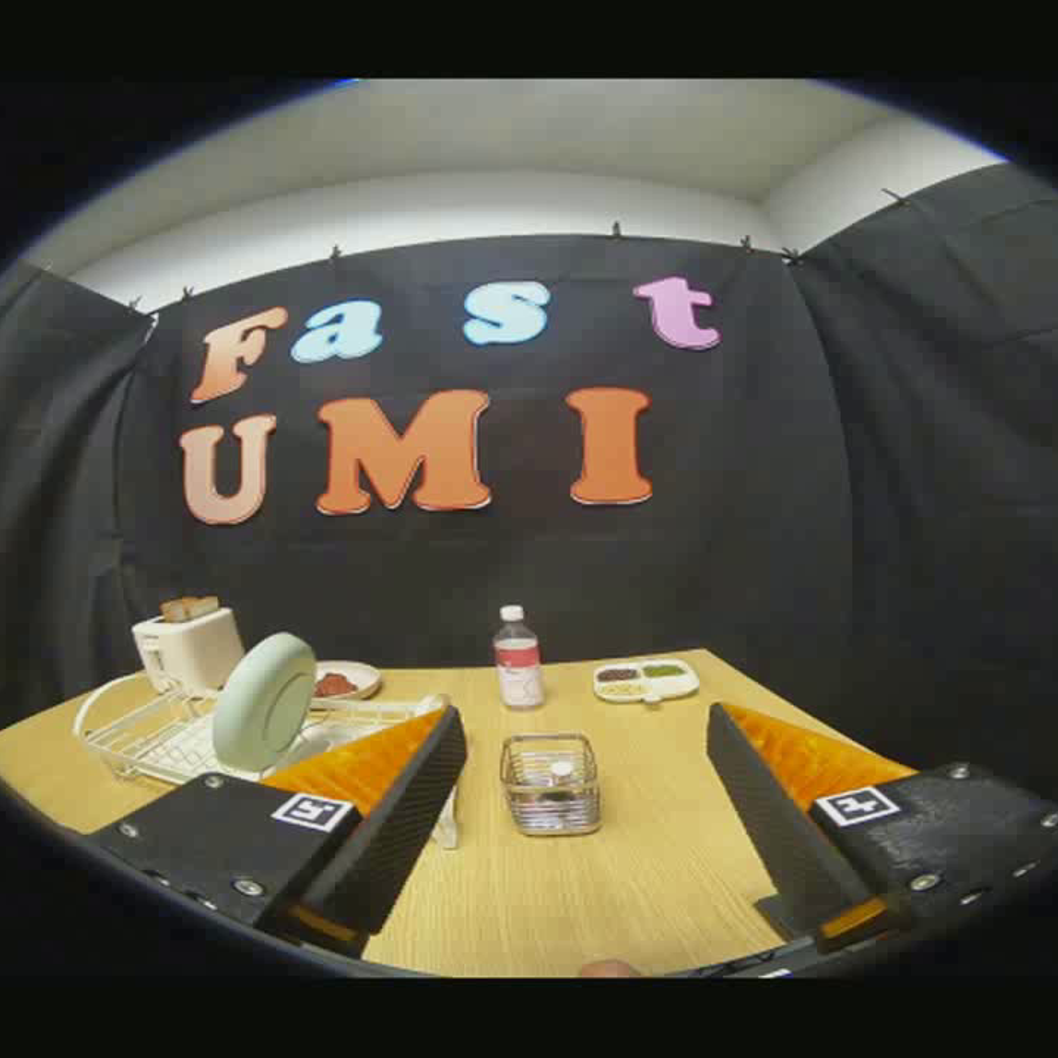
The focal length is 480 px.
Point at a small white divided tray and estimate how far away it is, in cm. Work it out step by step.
Location: (647, 688)
Opposite edges: (592, 679), (698, 679)
Size in pixels = 698 − 592 = 106 px
Real size ≈ 16.9 cm
Distance from the camera = focal length × real size ÷ size in pixels = 480 × 16.9 ÷ 106 = 76.5 cm
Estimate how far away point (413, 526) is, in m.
0.836
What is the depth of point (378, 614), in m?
0.828
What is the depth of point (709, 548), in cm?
89.2
